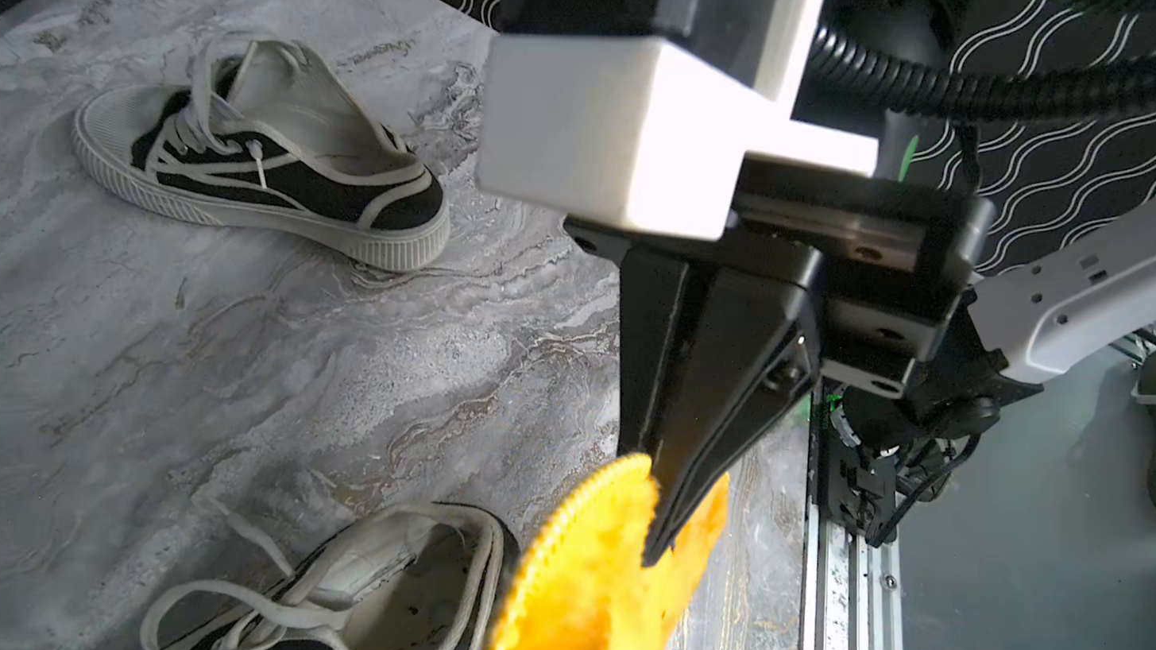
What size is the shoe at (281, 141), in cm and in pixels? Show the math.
Actual size ≈ 22.4 cm
Edges: (96, 96), (436, 179)
Size in pixels = sqrt((436 - 96)^2 + (179 - 96)^2) = 350 px
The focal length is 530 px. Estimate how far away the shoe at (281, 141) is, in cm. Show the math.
Distance = focal length * actual size / size in pixels = 530 * 22.4 / 350 = 33.9 cm
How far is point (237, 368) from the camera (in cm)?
34.4
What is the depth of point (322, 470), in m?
0.336
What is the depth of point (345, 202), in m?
0.348
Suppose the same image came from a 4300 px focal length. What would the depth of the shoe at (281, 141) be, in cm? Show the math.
Distance = focal length * actual size / size in pixels = 4300 * 22.4 / 350 = 275.2 cm
